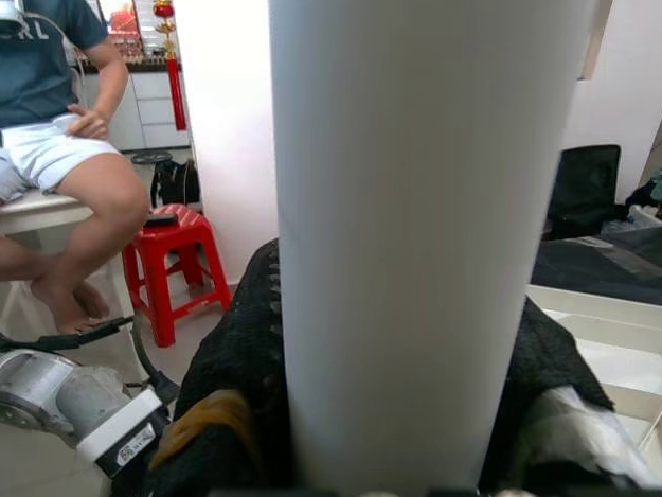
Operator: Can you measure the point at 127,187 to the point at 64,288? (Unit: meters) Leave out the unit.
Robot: 0.309
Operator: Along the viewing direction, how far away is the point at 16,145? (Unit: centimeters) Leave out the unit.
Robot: 99.1
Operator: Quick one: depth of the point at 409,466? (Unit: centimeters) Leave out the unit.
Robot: 5.8
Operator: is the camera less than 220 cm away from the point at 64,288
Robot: yes
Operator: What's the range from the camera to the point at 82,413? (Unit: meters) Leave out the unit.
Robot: 0.298
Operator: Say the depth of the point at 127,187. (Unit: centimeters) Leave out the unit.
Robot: 105.0
